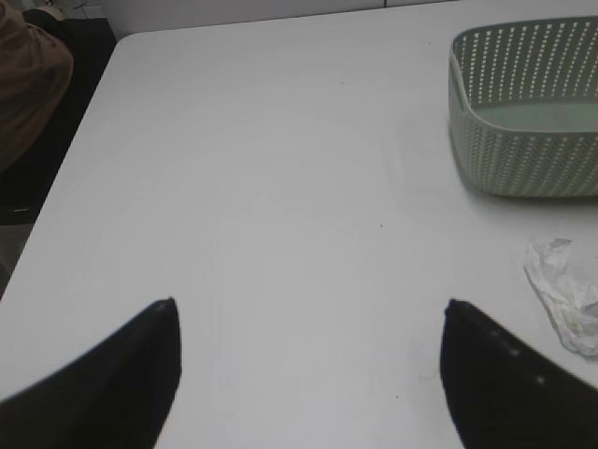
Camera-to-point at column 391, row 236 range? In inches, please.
15.6 in.

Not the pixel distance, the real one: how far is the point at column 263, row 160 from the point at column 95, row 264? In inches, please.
7.3 in.

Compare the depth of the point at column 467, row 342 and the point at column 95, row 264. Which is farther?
The point at column 95, row 264.

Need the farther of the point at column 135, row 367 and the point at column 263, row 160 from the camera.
The point at column 263, row 160.

